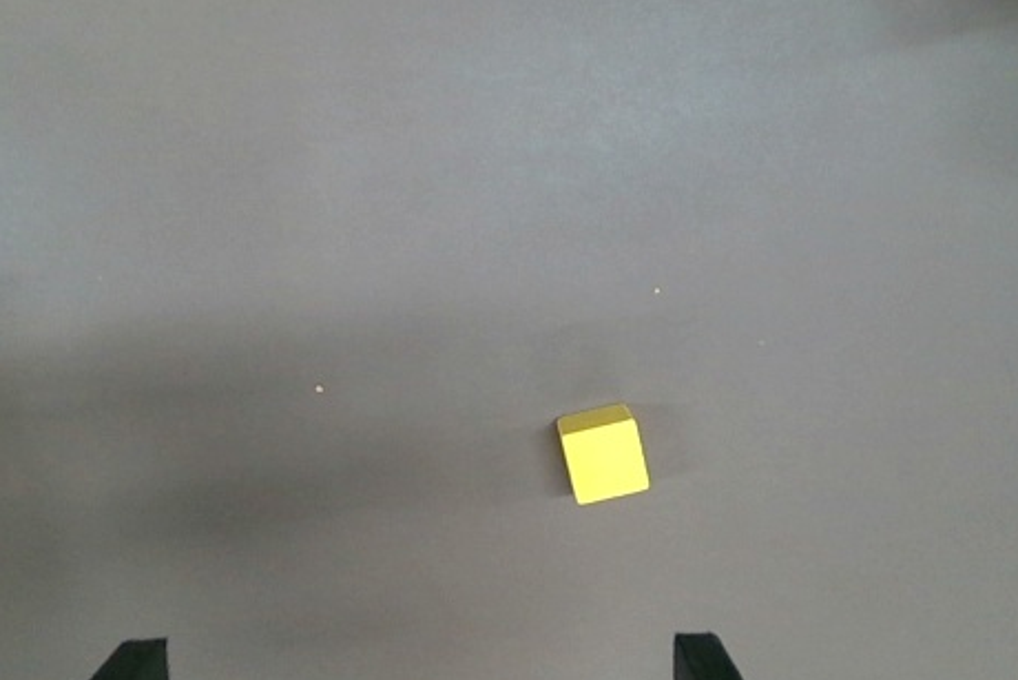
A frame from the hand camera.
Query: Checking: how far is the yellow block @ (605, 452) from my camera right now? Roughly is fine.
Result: ~56 centimeters
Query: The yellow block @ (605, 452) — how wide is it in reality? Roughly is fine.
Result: ~5 centimeters
